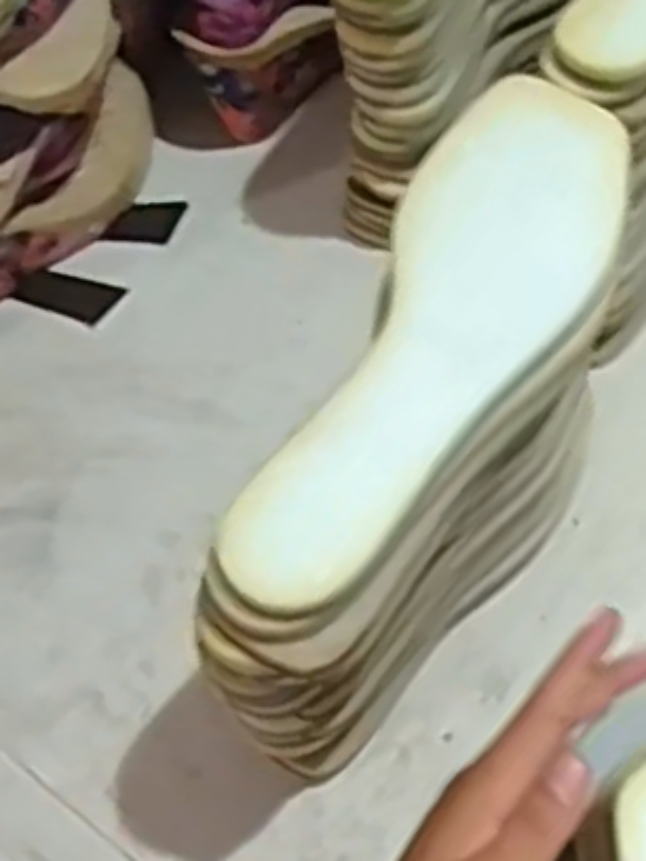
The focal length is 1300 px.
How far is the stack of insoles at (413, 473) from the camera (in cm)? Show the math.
Edges: (614, 115), (260, 751)
Real span ≈ 30.9 cm
Span in the image = √((614 - 260)² + (751 - 115)²) = 728 px
Depth = focal length · real span / span in the image = 1300 · 30.9 / 728 = 55.2 cm
